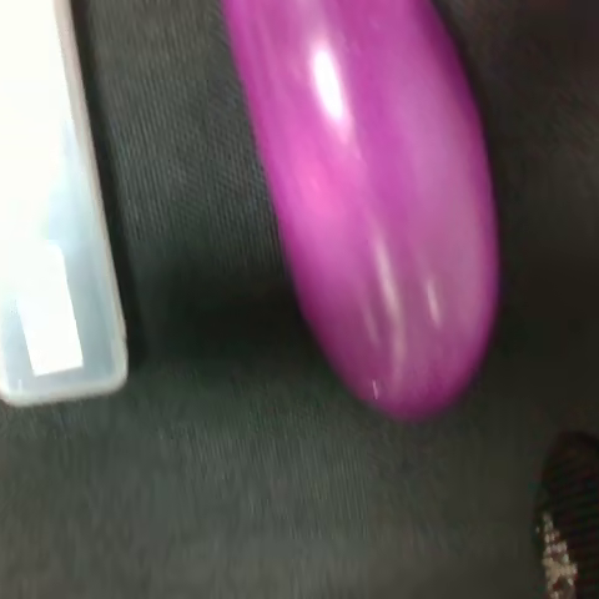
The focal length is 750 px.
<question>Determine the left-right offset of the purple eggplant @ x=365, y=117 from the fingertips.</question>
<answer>Right 2.7cm</answer>
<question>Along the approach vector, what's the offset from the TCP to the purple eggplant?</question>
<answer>5.3cm</answer>
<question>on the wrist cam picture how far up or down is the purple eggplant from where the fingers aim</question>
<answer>Up 5.1cm</answer>
